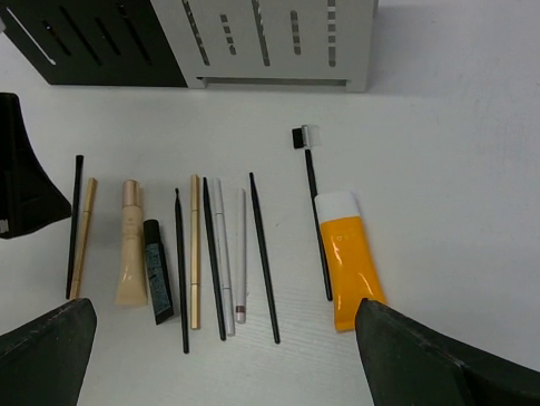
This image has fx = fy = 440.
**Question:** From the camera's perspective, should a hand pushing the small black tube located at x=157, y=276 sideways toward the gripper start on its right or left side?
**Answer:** left

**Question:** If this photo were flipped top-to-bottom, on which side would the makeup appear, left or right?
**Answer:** left

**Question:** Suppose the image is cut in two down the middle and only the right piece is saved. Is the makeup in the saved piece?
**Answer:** no

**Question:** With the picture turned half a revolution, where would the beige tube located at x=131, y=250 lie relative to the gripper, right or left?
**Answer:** right

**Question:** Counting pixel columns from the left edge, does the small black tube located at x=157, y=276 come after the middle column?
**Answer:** no

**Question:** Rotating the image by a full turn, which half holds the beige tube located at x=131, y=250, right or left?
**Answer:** left

